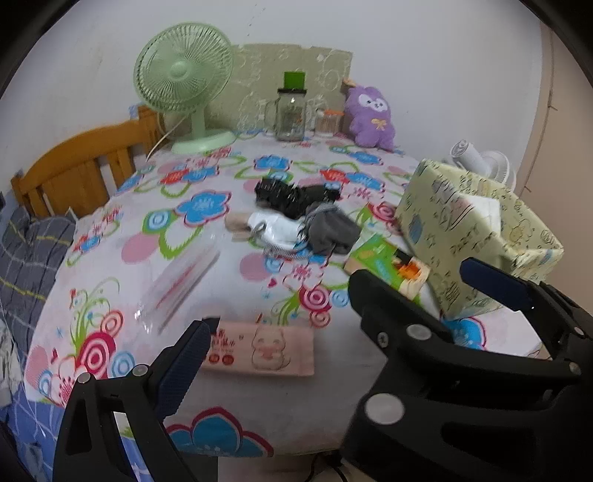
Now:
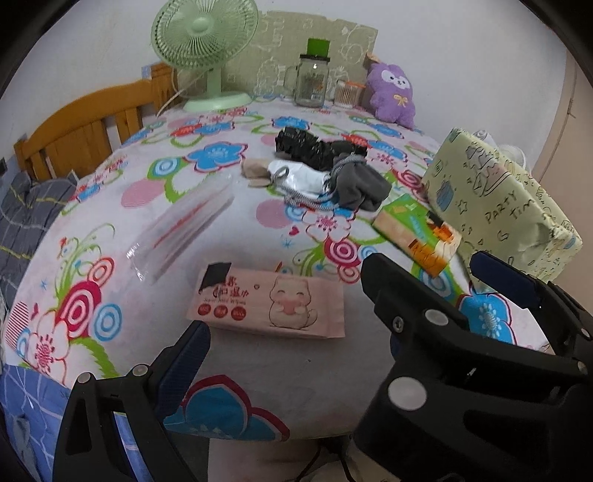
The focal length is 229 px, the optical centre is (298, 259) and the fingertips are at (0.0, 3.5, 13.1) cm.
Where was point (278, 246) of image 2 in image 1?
[259, 298]
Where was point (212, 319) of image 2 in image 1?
[207, 365]
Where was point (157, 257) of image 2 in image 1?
[160, 313]
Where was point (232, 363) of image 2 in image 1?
[225, 398]
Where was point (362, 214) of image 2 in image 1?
[335, 259]
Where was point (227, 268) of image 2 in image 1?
[217, 322]
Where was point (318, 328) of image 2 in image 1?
[291, 368]
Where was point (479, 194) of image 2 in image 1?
[444, 229]
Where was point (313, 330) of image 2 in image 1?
[288, 370]
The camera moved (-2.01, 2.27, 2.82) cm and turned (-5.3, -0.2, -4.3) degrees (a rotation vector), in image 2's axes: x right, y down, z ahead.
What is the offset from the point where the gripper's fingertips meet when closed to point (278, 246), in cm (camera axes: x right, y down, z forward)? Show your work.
Match in image 1: (259, 298)
Lens distortion: small
Corrected for the turn = (259, 298) rotated by (5.3, 0.2, 4.3) degrees = (258, 274)
Parallax in y = 274 - 246 = 28 px
Pixels from centre = 274 - 259 = 15 px
Depth = (focal length * move down - pixels from centre * move ahead) / parallax = (229 * 2.27 - 15 * 2.82) / 28 = (519.83 - 42.3) / 28 = 477.53 / 28 = 17.1 cm
Right of the camera = (x - centre x) * depth / focal length = (278 - 298) * 17.1 / 229 = -1.5 cm
Down from the camera = (y - centre y) * depth / focal length = (246 - 259) * 17.1 / 229 = -1.0 cm
Offset = (right, down, depth) - fingertips = (-1.5, -1.0, 17.1) - (0.0, 3.5, 13.1) = (-1.5, -4.5, 4.0) cm
Between the fingers? no
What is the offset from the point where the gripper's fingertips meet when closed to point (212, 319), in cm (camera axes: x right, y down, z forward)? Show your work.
Match in image 1: (207, 365)
Lens distortion: too large to triangulate
Depth ≈ 11.8 cm
Right of the camera ≈ -4.8 cm
Down from the camera ≈ 3.4 cm
Offset = (right, down, depth) - fingertips = (-4.8, 3.4, 11.8) - (0.0, 3.5, 13.1) = (-4.8, -0.1, -1.3) cm
Between the fingers? maybe
